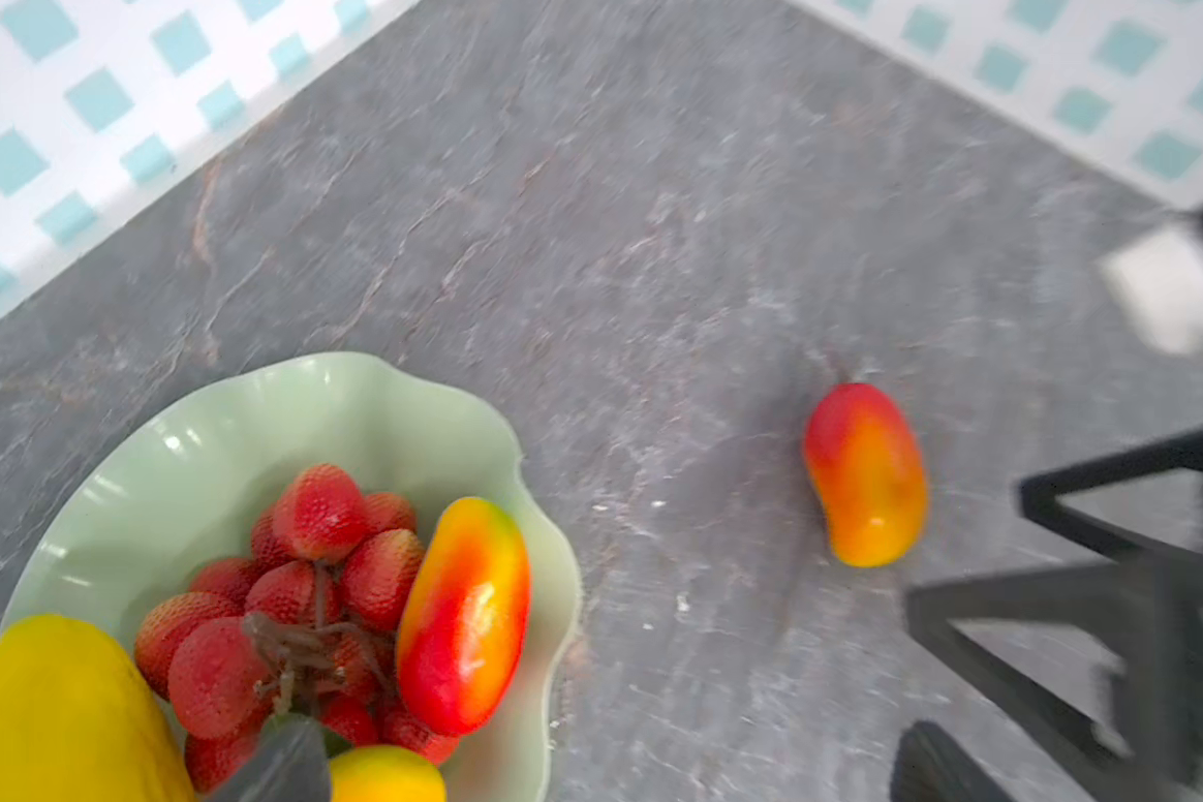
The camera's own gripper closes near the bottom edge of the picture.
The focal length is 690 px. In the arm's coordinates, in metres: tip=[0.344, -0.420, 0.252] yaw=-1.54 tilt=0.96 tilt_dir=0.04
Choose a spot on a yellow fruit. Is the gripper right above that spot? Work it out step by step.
Yellow fruit: at (78, 765)
Spot straight below the gripper: (604, 771)
Offset right in the image ≈ -0.168 m
Offset up in the image ≈ 0.002 m
Image right, in the arm's axes = (cos(yaw), sin(yaw)) = (cos(-1.54), sin(-1.54)) = (0.031, -1.000)
Image up, in the arm's axes = (-sin(yaw), cos(yaw)) = (1.000, 0.031)
Move = offset right × image right + offset up × image up = -0.168 × (0.031, -1.000) + 0.002 × (1.000, 0.031) = (-0.003, 0.168) m
Goal = tip + move = (0.344, -0.420) + (-0.003, 0.168) = (0.341, -0.252) m
Distance to move = √((-0.003)² + 0.168²) = 0.168 m
Lined up (within 0.02 m)? 0.168 ≥ 0.02, so no
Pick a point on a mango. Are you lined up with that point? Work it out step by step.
Mango: at (463, 622)
Spot straight below the gripper: (604, 771)
Offset right in the image ≈ -0.050 m
Offset up in the image ≈ 0.045 m
Image right, in the arm's axes = (cos(yaw), sin(yaw)) = (cos(-1.54), sin(-1.54)) = (0.031, -1.000)
Image up, in the arm's axes = (-sin(yaw), cos(yaw)) = (1.000, 0.031)
Move = offset right × image right + offset up × image up = -0.050 × (0.031, -1.000) + 0.045 × (1.000, 0.031) = (0.043, 0.051) m
Goal = tip + move = (0.344, -0.420) + (0.043, 0.051) = (0.387, -0.369) m
Distance to move = √(0.043² + 0.051²) = 0.067 m
Lined up (within 0.02 m)? 0.067 ≥ 0.02, so no
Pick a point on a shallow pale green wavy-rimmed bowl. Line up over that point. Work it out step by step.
Shallow pale green wavy-rimmed bowl: at (167, 506)
Spot straight below the gripper: (604, 771)
Offset right in the image ≈ -0.195 m
Offset up in the image ≈ 0.099 m
Image right, in the arm's axes = (cos(yaw), sin(yaw)) = (cos(-1.54), sin(-1.54)) = (0.031, -1.000)
Image up, in the arm's axes = (-sin(yaw), cos(yaw)) = (1.000, 0.031)
Move = offset right × image right + offset up × image up = -0.195 × (0.031, -1.000) + 0.099 × (1.000, 0.031) = (0.093, 0.198) m
Goal = tip + move = (0.344, -0.420) + (0.093, 0.198) = (0.437, -0.222) m
Distance to move = √(0.093² + 0.198²) = 0.219 m
Already lined up (within 0.02 m)? 0.219 ≥ 0.02, so no
